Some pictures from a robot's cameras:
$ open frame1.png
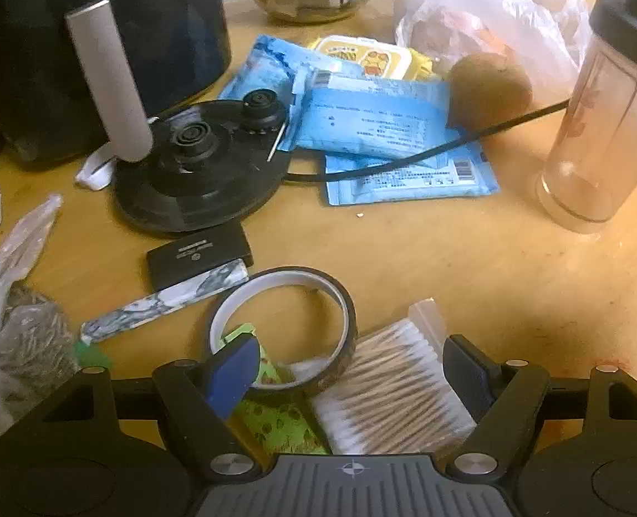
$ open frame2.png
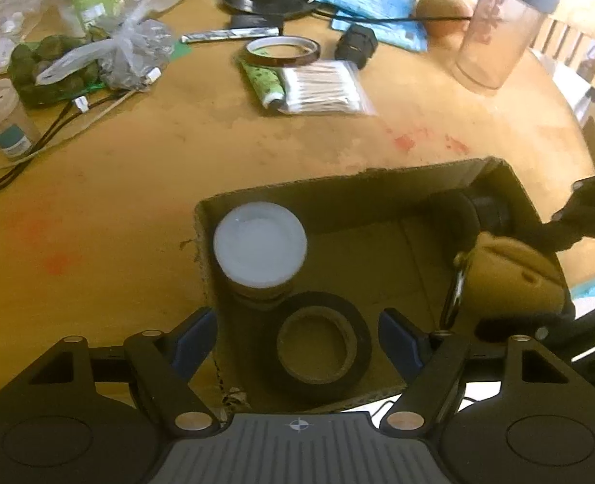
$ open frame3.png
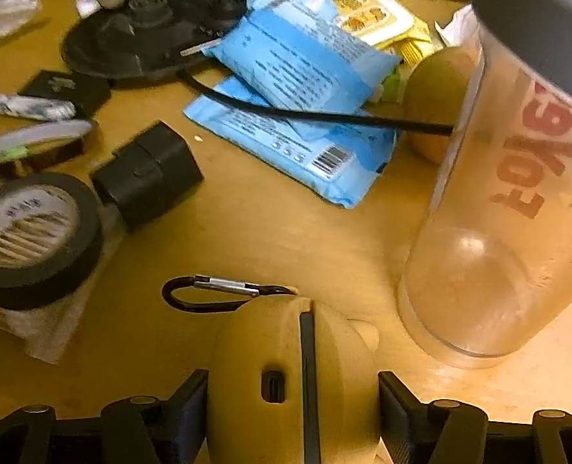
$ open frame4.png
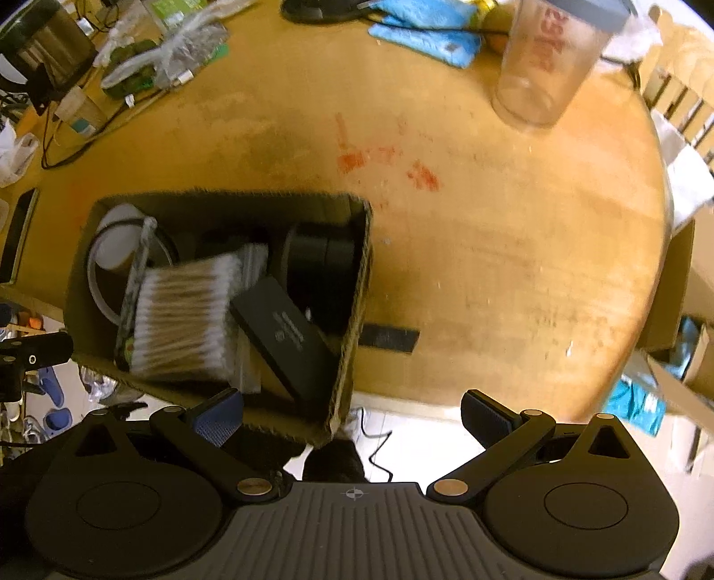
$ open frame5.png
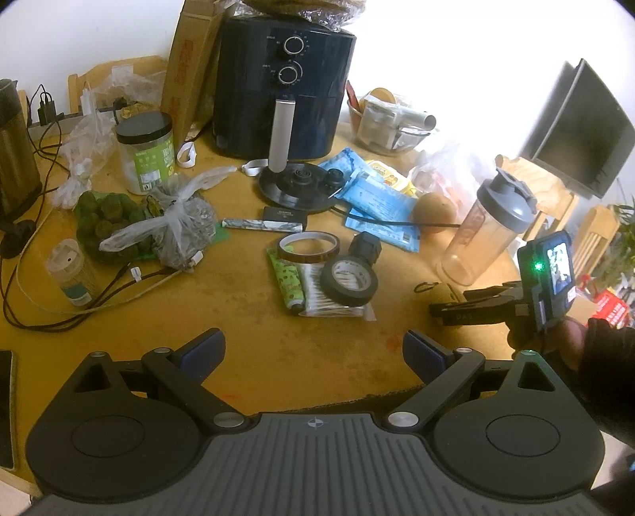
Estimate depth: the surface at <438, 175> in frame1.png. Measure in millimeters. 256
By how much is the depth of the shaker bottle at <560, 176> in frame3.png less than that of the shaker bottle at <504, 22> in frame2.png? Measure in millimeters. 125
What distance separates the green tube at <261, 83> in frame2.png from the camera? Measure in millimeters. 265
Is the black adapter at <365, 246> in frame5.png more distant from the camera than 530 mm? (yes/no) no
